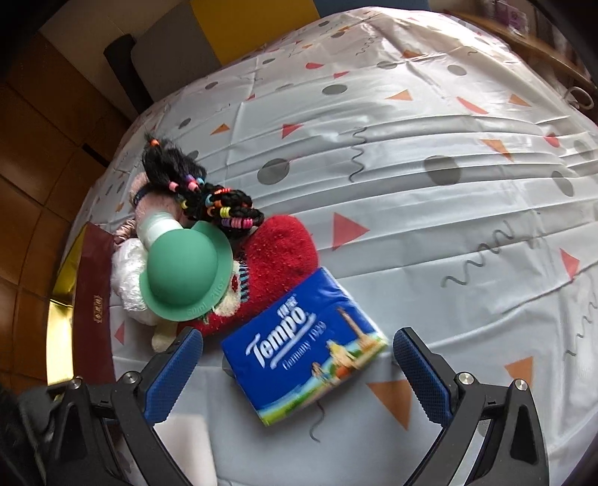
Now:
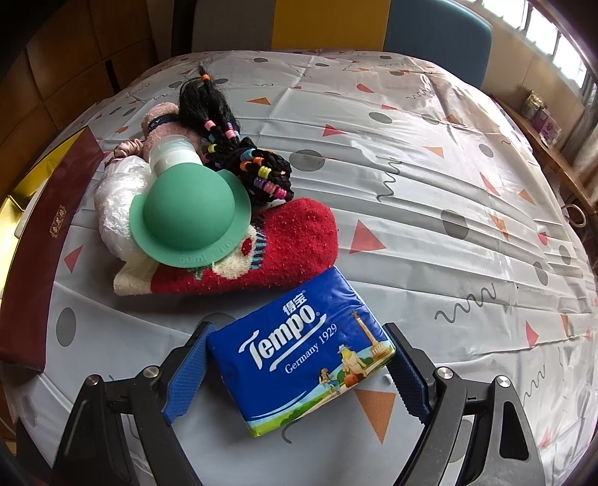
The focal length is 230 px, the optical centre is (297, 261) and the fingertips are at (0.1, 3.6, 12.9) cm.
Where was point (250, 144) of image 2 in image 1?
[210, 189]
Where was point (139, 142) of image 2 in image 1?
[131, 221]
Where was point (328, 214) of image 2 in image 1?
[293, 225]
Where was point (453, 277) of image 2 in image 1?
[454, 233]
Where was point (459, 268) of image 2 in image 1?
[459, 220]
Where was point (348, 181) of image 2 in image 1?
[317, 174]
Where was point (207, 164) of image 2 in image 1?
[187, 220]
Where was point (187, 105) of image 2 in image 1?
[150, 177]
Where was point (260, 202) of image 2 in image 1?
[239, 234]
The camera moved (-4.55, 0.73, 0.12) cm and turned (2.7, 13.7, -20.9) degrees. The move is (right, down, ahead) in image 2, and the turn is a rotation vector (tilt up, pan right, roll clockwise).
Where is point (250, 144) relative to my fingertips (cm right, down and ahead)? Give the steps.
Same point in image 1: (210, 189)
Lens distortion: noticeable, but triangulation still works here
Corrected for the turn = (210, 189) rotated by (-2.7, -13.7, 20.9) degrees = (178, 154)
Disparity in x = 178 - 250 = -72 px
Pixels from centre = 178 - 297 = -119 px
Depth = (focal length × move right - pixels from centre × move ahead) / disparity = (230 × (-4.55) - (-119) × 0.12) / (-72) = (-1046.5 - (-14.28)) / (-72) = -1032.22 / (-72) = 14.3 cm
Right of the camera ≈ -3.3 cm
Down from the camera ≈ -8.0 cm
Offset = (right, down, depth) - fingertips = (-3.3, -8.0, 14.3) - (0.1, 3.6, 12.9) = (-3.4, -11.6, 1.4) cm
Would the fingertips close on that exact spot? no
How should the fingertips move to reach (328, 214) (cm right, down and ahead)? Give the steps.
Same point in image 1: (293, 225)
Lens distortion: small
Corrected for the turn = (293, 225) rotated by (-2.7, -13.7, 20.9) degrees = (250, 226)
Disparity in x = 250 - 328 = -78 px
Pixels from centre = 250 - 297 = -47 px
Depth = (focal length × move right - pixels from centre × move ahead) / disparity = (230 × (-4.55) - (-47) × 0.12) / (-78) = (-1046.5 - (-5.64)) / (-78) = -1040.86 / (-78) = 13.3 cm
Right of the camera = (x - centre x) × depth / focal length = (328 - 297) × 13.3 / 230 = 1.8 cm
Down from the camera = (y - centre y) × depth / focal length = (214 - 261) × 13.3 / 230 = -2.7 cm
Offset = (right, down, depth) - fingertips = (1.8, -2.7, 13.3) - (0.1, 3.6, 12.9) = (1.7, -6.3, 0.4) cm
Would the fingertips close on that exact spot? no
